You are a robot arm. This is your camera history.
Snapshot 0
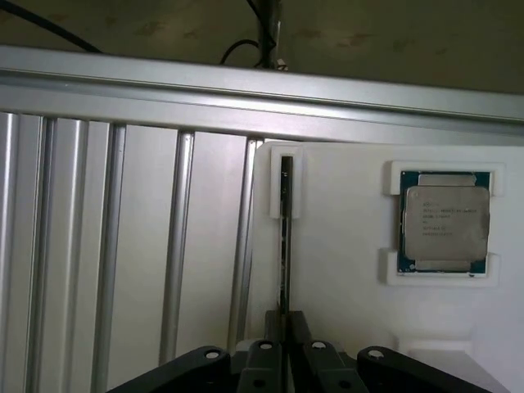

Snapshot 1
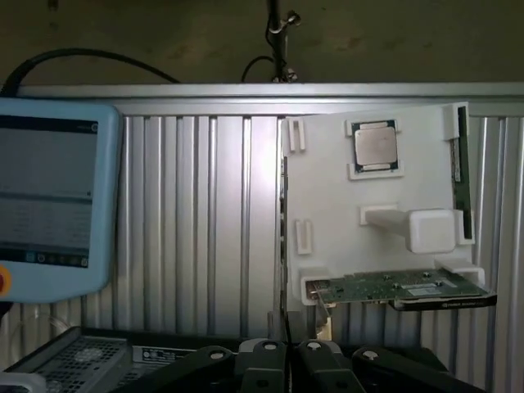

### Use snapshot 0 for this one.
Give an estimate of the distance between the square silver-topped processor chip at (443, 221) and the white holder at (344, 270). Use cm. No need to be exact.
6 cm

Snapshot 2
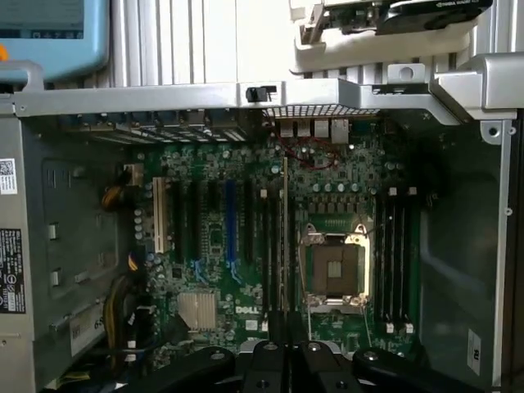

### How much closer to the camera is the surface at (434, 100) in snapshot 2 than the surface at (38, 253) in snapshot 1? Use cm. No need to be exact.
14 cm

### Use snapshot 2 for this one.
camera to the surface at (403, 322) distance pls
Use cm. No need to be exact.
35 cm

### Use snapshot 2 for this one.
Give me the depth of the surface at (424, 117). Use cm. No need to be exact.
24 cm

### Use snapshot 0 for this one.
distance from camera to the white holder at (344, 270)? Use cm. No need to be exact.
18 cm

